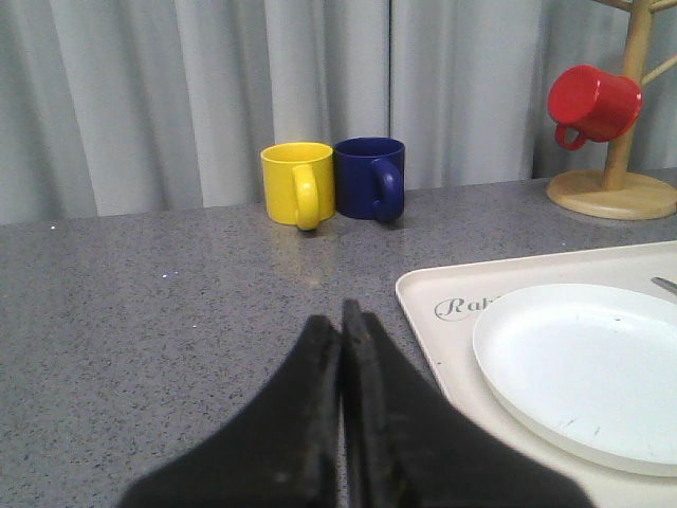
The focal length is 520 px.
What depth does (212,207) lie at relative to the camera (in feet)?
2.281

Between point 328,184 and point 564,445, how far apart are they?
0.395 m

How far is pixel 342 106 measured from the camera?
2.234 ft

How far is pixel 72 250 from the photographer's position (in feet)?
1.954

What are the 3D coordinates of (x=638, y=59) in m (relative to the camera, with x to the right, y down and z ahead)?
(0.332, -0.190, 0.582)

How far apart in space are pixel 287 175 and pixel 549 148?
38.4 cm

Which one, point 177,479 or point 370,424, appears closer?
point 177,479

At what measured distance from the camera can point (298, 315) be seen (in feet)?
1.485

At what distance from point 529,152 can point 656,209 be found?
0.579ft

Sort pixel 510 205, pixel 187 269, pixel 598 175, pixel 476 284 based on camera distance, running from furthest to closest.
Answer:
pixel 598 175 > pixel 510 205 > pixel 187 269 > pixel 476 284

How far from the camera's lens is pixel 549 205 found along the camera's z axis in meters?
0.650

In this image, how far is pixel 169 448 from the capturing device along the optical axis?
12.90 inches

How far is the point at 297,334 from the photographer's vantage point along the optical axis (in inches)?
16.80

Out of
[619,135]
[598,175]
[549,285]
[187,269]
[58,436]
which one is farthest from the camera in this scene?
[598,175]

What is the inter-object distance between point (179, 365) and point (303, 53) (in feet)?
1.333

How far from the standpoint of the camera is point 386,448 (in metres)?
0.071

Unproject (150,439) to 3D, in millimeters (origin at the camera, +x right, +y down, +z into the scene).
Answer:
(-121, 134, 335)

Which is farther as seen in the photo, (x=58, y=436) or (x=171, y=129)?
(x=171, y=129)

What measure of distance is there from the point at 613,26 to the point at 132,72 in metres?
0.604

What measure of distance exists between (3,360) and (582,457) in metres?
0.424

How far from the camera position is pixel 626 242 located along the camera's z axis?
550 millimetres

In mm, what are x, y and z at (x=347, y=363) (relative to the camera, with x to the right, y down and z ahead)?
(2, 28, 108)
